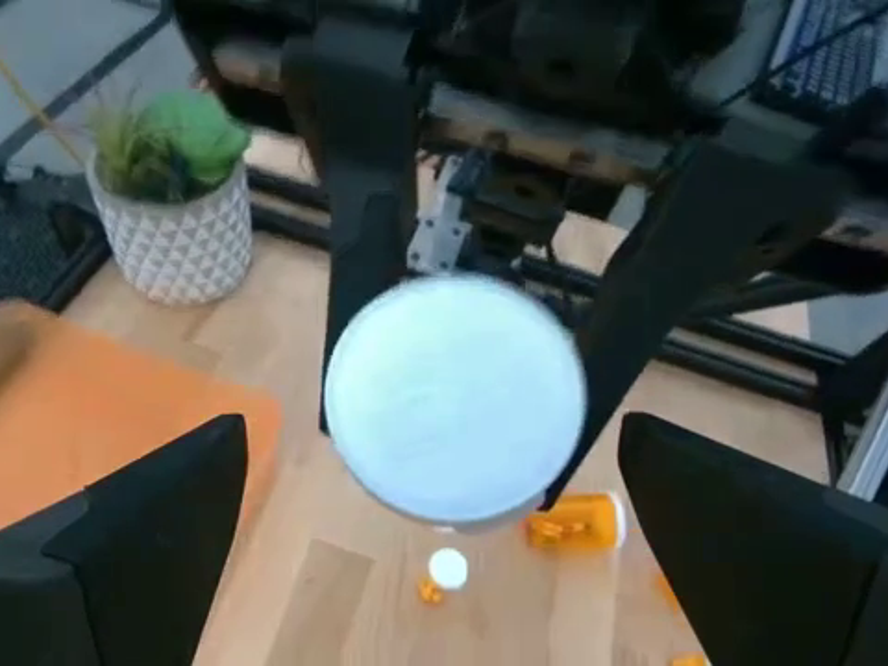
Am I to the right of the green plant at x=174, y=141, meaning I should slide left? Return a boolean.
true

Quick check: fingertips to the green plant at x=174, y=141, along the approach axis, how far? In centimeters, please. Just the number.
39.9

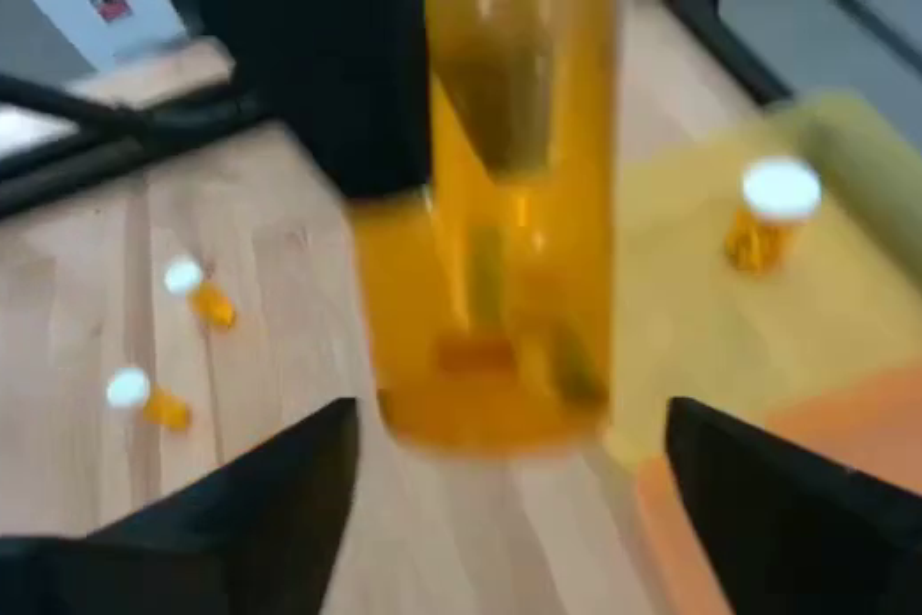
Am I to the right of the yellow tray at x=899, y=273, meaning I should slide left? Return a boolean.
false

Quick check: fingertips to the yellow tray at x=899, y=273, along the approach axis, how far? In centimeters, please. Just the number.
27.3

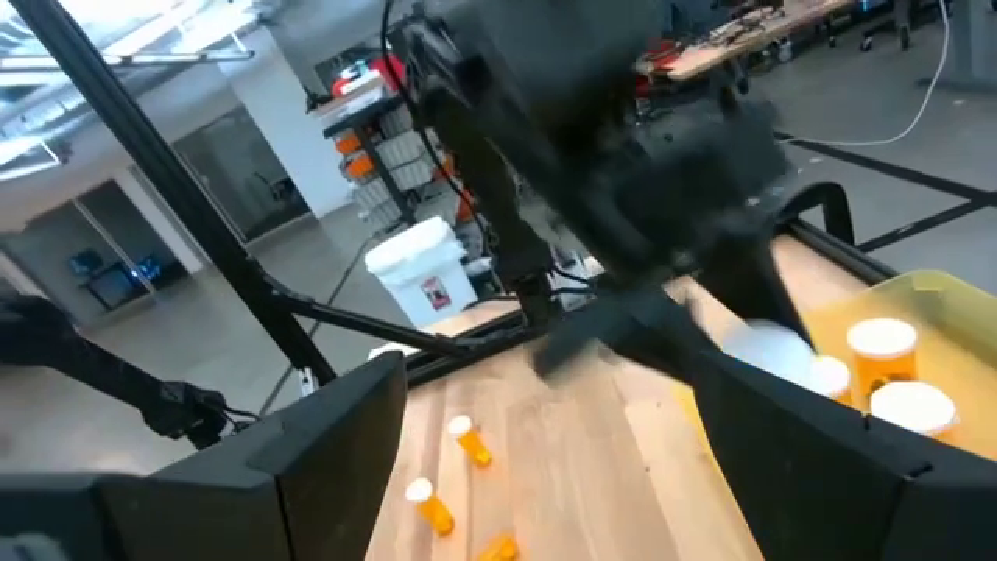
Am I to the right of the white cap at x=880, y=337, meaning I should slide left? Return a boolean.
false

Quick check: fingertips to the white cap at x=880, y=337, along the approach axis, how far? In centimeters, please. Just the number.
26.8

